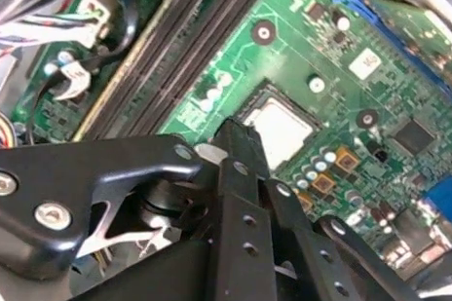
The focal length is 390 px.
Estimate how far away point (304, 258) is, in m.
0.09
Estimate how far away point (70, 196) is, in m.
0.08
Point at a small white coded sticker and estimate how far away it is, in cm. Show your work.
Position in the image: (366, 62)
Edge pixels: (355, 74), (375, 53)
Size in pixels = sqrt((375 - 355)^2 + (74 - 53)^2) = 29 px
Actual size: about 1.4 cm
Distance = focal length * actual size / size in pixels = 390 * 1.4 / 29 = 18.8 cm
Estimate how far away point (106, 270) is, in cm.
23.9
